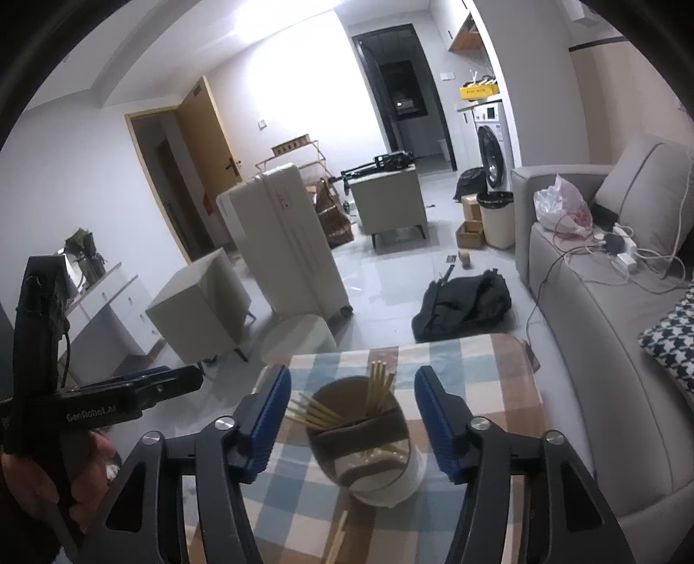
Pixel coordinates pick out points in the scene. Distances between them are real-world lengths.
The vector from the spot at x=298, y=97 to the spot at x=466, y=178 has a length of 1.8 meters.
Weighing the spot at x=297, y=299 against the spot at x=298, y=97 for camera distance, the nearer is the spot at x=297, y=299.
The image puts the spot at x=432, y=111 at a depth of 3.6 meters.
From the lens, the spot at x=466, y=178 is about 1.9 meters away.
